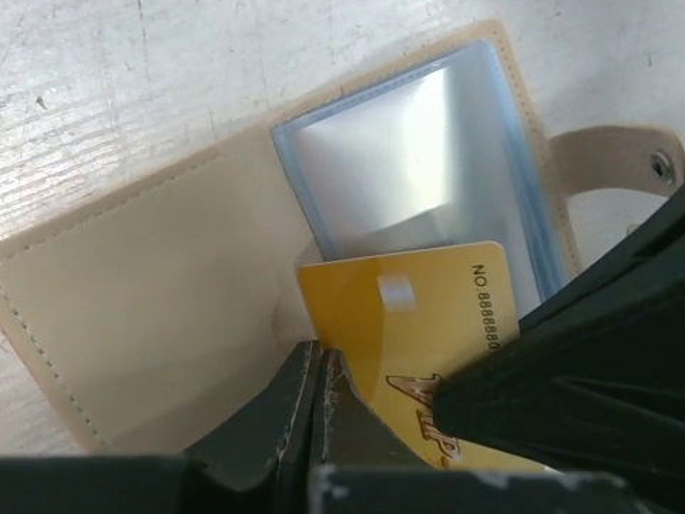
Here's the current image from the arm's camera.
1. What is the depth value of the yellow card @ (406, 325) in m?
0.140
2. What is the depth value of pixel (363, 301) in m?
0.143
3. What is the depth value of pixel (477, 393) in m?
0.132
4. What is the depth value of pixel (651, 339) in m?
0.107
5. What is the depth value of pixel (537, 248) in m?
0.173
